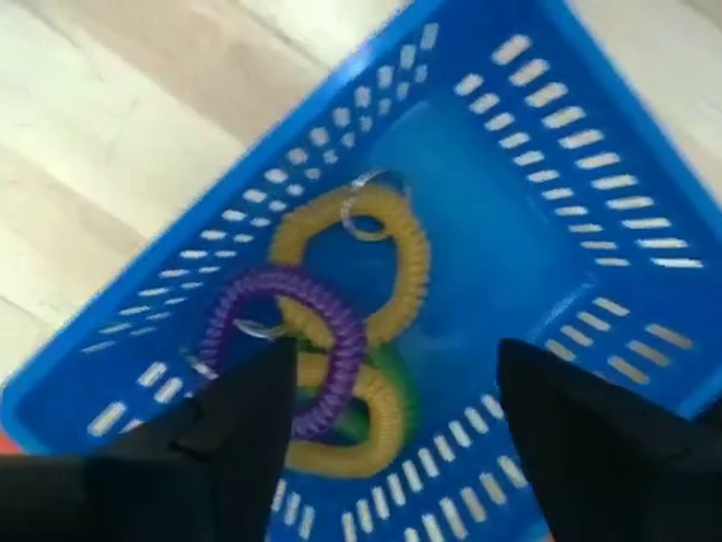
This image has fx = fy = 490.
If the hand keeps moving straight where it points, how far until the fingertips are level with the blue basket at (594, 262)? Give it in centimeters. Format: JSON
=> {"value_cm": 5.5}
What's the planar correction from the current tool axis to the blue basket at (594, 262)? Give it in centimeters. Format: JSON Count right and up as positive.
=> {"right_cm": 6.9, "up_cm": 0.3}
